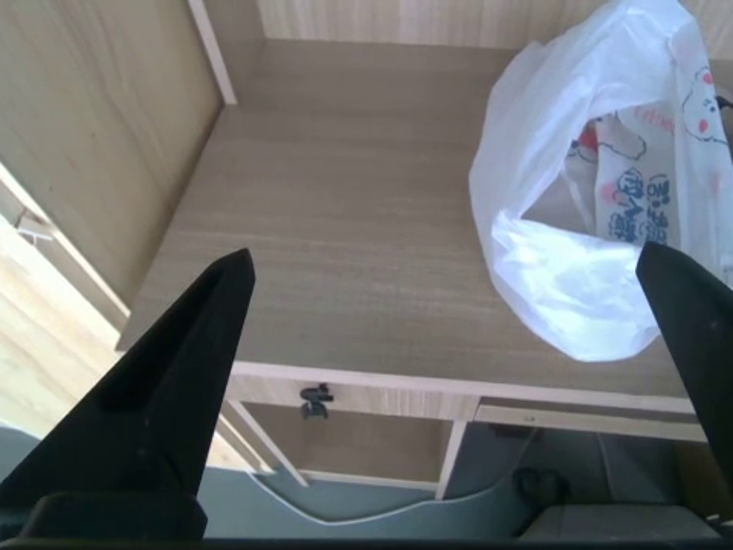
1. How far away does the spot at pixel (584, 307) sit from the point where this was shot? (in meters)
Approx. 0.342 meters
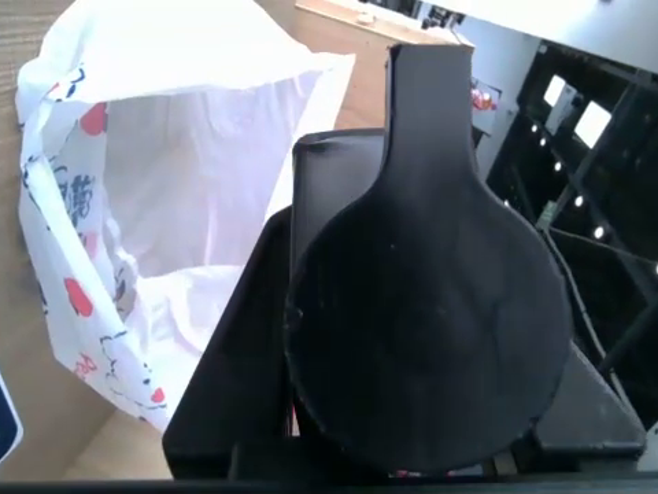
2. How far away does the spot at pixel (136, 242) sit from the point where this was shot? (in meters)
Approx. 0.414 meters
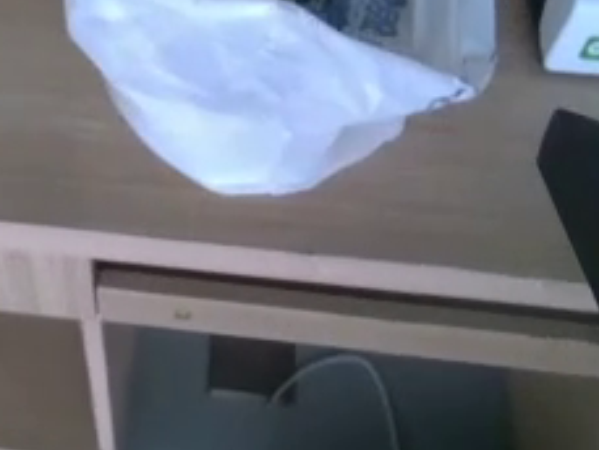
3. How far away does the spot at pixel (540, 325) sit from the point where this was shot? (in meters)
Approx. 0.546 meters
